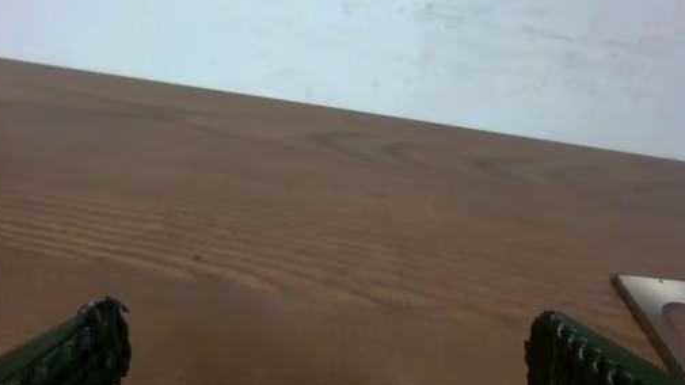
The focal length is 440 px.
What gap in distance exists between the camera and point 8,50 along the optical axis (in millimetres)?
589

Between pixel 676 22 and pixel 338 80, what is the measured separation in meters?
0.416

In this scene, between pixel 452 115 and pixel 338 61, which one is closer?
pixel 338 61

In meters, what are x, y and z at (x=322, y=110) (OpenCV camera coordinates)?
(-0.028, -0.112, 0.599)

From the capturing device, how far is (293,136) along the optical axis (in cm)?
52.8

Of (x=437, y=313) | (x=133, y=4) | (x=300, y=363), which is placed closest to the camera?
(x=300, y=363)

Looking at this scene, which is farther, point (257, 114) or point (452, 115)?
point (452, 115)

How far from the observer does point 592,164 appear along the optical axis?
1.884 feet

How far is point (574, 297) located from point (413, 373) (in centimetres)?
16.7

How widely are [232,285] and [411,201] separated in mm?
202

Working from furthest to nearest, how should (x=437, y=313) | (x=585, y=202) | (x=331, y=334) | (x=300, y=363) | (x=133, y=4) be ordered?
(x=133, y=4) > (x=585, y=202) > (x=437, y=313) > (x=331, y=334) > (x=300, y=363)

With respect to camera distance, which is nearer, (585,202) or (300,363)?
(300,363)

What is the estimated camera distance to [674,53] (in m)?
0.553

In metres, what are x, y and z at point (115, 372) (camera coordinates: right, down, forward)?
(-0.051, 0.040, 0.097)

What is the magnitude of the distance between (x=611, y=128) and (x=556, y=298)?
0.368 meters

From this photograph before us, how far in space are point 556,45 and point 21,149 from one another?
24.37 inches

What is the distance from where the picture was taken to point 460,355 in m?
0.301

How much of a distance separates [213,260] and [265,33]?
339mm

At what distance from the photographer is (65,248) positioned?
1.074 feet

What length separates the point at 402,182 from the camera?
47.2 cm

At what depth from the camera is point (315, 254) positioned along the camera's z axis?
0.363 m

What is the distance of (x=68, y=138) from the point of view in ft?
1.488

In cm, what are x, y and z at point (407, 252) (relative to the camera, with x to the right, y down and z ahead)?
(5.5, 5.1, 38.1)
